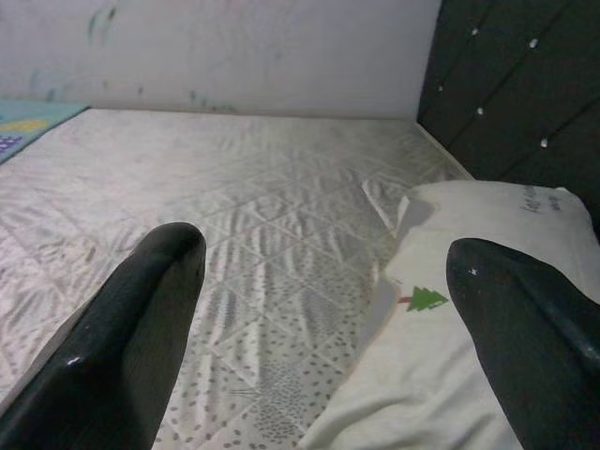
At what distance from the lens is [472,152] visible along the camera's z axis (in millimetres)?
1049

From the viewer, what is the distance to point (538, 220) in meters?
0.548

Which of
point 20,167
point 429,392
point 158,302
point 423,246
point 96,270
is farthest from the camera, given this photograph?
point 20,167

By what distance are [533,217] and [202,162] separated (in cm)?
77.8

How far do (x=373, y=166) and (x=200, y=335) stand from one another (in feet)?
2.331

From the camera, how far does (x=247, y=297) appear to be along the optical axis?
614 mm

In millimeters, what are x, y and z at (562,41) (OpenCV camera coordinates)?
(503, -358, 753)

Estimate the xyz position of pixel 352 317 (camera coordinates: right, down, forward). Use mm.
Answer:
(74, 145, 596)

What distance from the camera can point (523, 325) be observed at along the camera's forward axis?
0.072m

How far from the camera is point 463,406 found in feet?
1.144

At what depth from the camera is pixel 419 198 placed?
27.57 inches

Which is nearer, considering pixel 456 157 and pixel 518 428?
pixel 518 428

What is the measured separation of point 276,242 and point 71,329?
68.5 cm

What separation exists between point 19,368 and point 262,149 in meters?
0.793

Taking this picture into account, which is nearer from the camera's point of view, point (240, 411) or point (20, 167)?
point (240, 411)

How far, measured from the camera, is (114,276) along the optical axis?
7.3 cm

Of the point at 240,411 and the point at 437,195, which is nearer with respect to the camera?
the point at 240,411

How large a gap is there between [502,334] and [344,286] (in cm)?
58.4

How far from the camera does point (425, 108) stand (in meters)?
1.347

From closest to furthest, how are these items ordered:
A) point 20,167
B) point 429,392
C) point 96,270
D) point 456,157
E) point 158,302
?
point 158,302 < point 429,392 < point 96,270 < point 20,167 < point 456,157

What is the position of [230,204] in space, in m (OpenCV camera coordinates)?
(-0.166, -0.043, 0.848)

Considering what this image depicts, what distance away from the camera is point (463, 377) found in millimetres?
363

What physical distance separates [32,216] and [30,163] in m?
0.276
